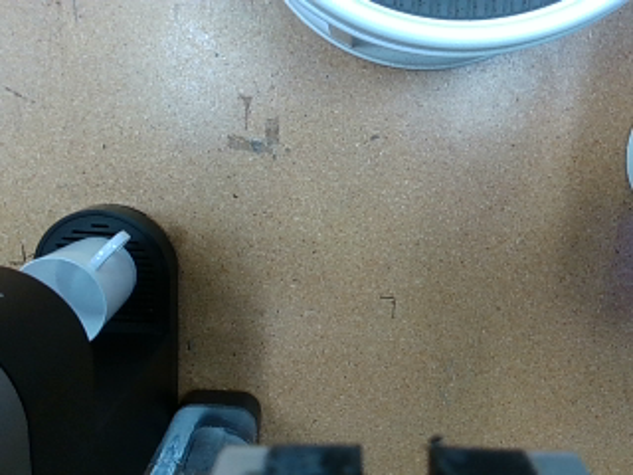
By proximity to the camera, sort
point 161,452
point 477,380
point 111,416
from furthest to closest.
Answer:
point 477,380 > point 161,452 > point 111,416

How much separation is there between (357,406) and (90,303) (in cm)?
26.8

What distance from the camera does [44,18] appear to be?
0.509 metres

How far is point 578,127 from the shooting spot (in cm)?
52.0

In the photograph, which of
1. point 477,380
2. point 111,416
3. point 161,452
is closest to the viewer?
point 111,416

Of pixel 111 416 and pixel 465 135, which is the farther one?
pixel 465 135

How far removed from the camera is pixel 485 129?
20.55 inches

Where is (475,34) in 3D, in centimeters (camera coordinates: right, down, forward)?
(8.0, -10.8, 32.6)

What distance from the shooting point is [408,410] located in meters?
0.581

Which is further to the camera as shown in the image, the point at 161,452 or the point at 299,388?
the point at 299,388

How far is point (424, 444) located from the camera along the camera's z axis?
588 millimetres

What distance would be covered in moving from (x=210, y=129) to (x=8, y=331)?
272mm

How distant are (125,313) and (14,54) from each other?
0.239 meters

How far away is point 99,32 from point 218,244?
0.204m

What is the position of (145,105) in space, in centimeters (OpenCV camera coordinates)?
(-15.6, -11.2, 52.3)

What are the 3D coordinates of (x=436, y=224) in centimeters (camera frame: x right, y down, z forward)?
(9.8, -1.0, 54.0)

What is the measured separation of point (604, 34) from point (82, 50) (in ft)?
1.429

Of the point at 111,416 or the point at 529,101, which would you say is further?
the point at 529,101

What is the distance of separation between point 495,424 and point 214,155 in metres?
0.364

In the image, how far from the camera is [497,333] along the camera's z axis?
0.561m

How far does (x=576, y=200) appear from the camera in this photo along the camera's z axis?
533mm

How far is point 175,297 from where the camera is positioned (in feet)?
1.780

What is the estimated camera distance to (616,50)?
0.506 m
